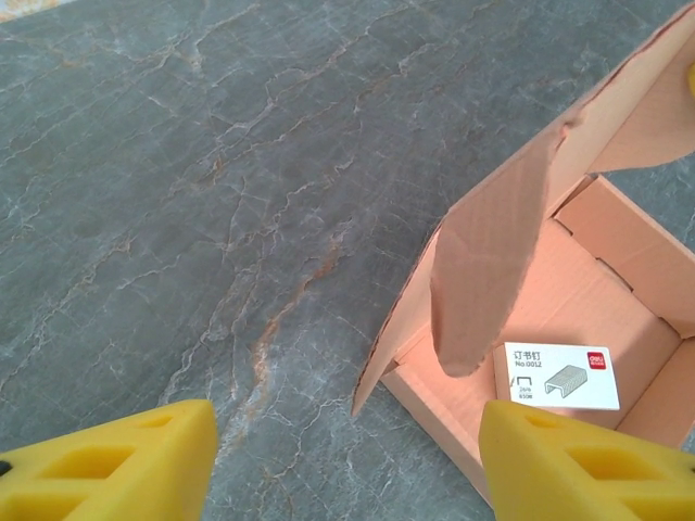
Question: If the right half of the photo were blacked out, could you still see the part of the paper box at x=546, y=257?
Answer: no

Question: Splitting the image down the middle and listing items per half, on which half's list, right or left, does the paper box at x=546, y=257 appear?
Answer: right

